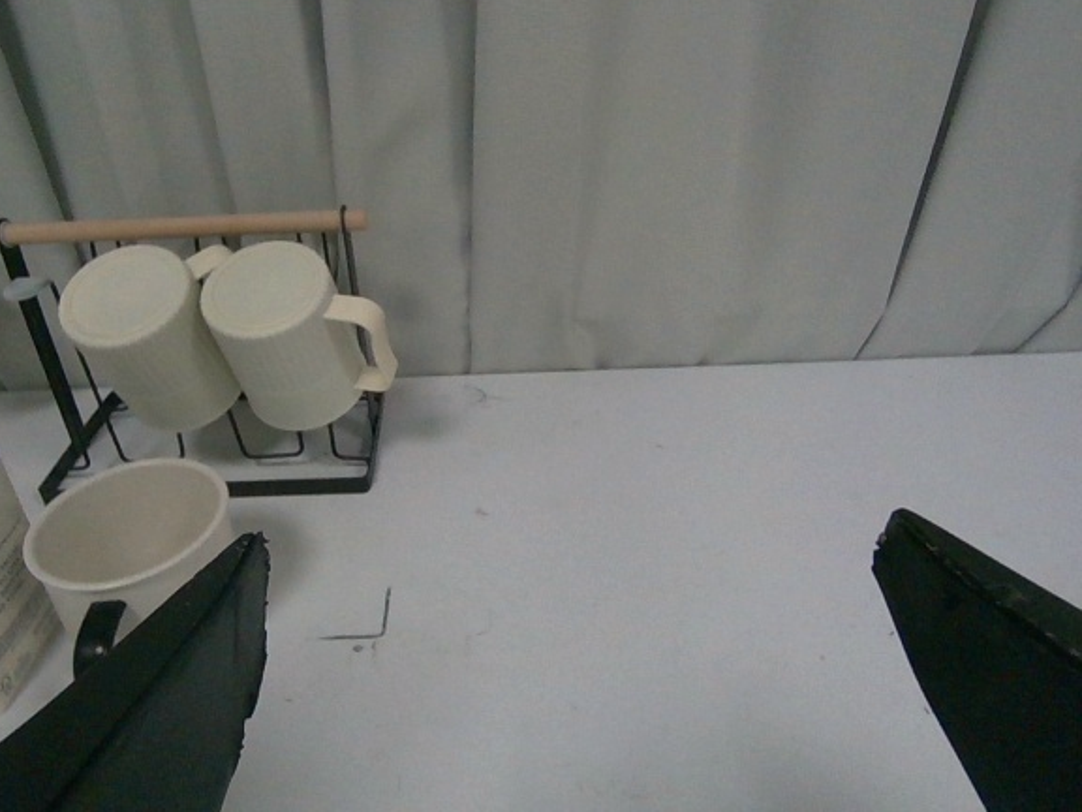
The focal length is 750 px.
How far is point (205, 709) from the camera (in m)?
0.080
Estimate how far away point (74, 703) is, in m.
0.069
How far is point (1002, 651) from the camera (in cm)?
7.8
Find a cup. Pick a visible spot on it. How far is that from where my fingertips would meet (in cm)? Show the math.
Where the fingertips would meet: pixel (540, 538), depth ≈ 10.0 cm
Cup: pixel (275, 309), depth ≈ 41.5 cm
Ahead = object depth - fingertip depth = 41.5 - 10.0 = 31.5 cm
Right of the fingertips ≈ -12.3 cm
Down from the fingertips ≈ -5.6 cm
Total distance = √(ahead² + right² + down²) = √(31.5² + (-12.3)² + (-5.6)²) = 34.3 cm
